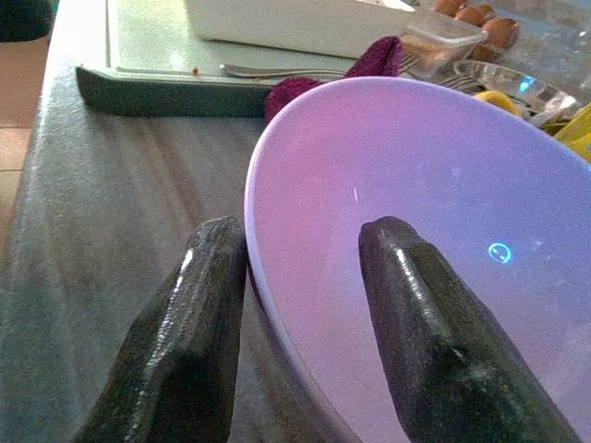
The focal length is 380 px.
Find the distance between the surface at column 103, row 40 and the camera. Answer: Roughly 9.6 in.
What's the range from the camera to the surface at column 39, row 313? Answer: Roughly 4.8 in.
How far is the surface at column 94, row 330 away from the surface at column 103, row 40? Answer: Roughly 8.1 in.
